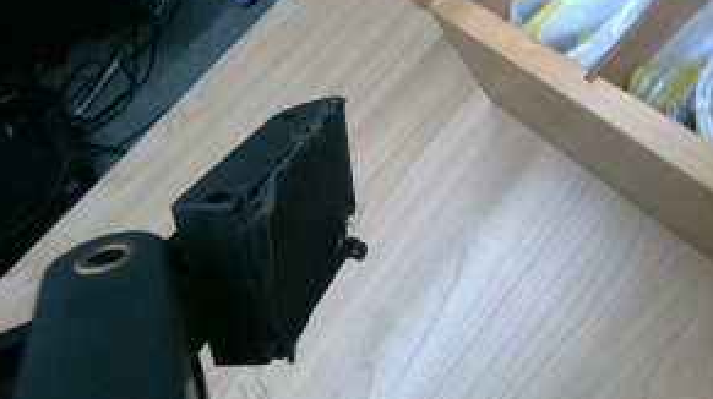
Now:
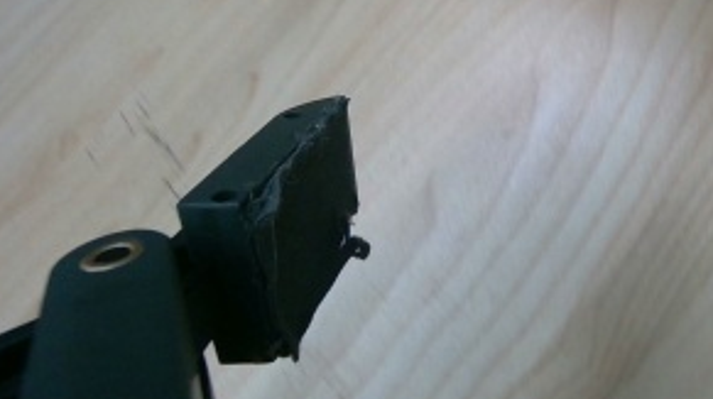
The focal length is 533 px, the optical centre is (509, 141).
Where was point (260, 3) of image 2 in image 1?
[370, 281]
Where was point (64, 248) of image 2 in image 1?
out of view
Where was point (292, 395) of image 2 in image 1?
out of view
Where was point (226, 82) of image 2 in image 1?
[343, 367]
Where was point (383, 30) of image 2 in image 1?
[493, 335]
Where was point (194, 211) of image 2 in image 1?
on the gripper
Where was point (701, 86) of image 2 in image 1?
out of view
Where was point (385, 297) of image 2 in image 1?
out of view
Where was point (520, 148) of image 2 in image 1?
out of view
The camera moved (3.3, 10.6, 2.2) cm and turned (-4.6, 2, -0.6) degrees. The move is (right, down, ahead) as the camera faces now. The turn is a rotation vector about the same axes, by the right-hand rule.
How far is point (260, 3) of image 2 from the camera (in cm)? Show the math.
Same point in image 1: (370, 281)
Lens distortion: small
Corrected for the turn = (370, 281) rotated by (4.6, -2, 0.6) degrees = (351, 236)
Shift in y = 236 - 3 = 233 px
Pixels from centre = 236 - 141 = 95 px
Depth = (focal length × move down - pixels from centre × move ahead) / shift = (533 × 10.6 - 95 × 2.2) / 233 = (5649.8 - 209) / 233 = 5440.8 / 233 = 23.4 cm
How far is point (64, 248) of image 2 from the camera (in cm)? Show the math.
Same point in image 1: out of view, so can't triangulate
Depth ≈ 20.8 cm
